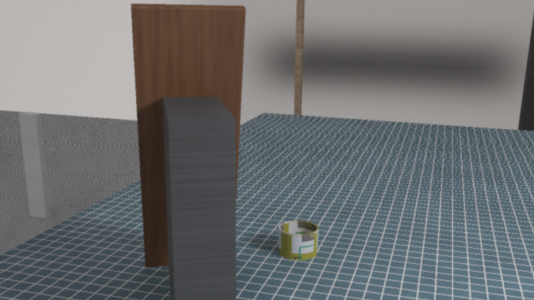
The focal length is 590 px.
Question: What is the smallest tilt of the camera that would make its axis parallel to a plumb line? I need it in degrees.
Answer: 77

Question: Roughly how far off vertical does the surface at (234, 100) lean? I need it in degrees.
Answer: 16

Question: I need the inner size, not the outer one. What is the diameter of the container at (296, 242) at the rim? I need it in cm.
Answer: 3.6

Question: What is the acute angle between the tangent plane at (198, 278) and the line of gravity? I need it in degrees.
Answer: 0

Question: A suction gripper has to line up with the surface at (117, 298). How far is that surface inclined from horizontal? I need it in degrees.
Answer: 0

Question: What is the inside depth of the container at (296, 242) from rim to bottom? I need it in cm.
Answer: 2.4

